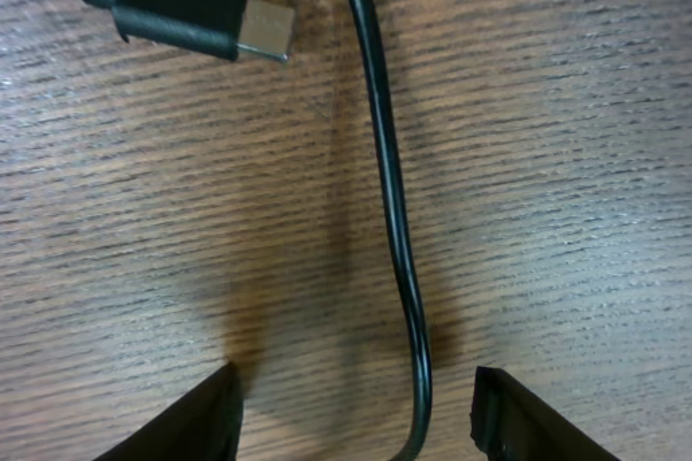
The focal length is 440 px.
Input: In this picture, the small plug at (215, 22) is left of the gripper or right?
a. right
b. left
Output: b. left
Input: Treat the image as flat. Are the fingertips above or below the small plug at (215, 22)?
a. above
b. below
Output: b. below
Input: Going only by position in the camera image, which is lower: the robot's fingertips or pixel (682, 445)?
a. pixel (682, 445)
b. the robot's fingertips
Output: a. pixel (682, 445)
